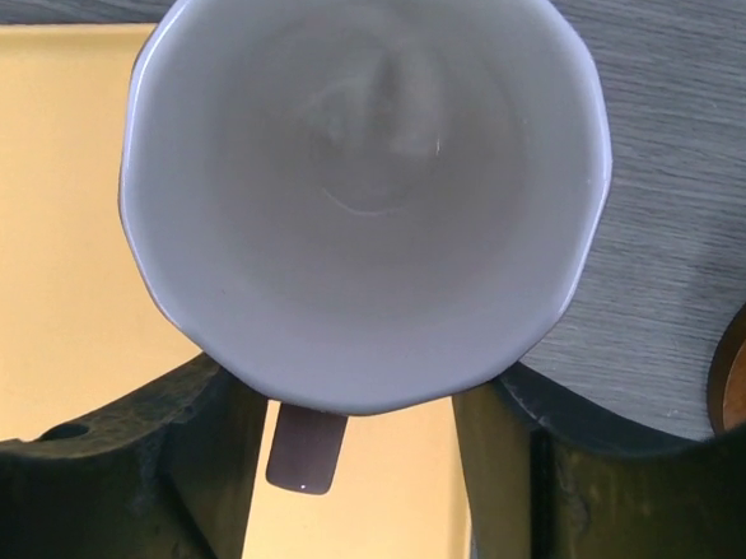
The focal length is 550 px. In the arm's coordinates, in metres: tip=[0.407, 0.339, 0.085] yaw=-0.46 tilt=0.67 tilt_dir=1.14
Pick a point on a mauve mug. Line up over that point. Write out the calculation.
Mauve mug: at (367, 159)
Where the gripper would land: (359, 334)
Error right in the picture ~ 0.003 m
Error up in the picture ~ 0.046 m
Picture right, in the arm's axes = (cos(yaw), sin(yaw)) = (cos(-0.46), sin(-0.46)) = (0.896, -0.444)
Picture up, in the arm's axes = (-sin(yaw), cos(yaw)) = (0.444, 0.896)
Move = error right * picture right + error up * picture up = 0.003 * (0.896, -0.444) + 0.046 * (0.444, 0.896) = (0.023, 0.040) m
Goal = tip + move = (0.407, 0.339) + (0.023, 0.040) = (0.430, 0.379) m
Length of the move = sqrt(0.023**2 + 0.040**2) = 0.046 m
Lined up already (within 0.02 m)? 0.046 >= 0.02, so no
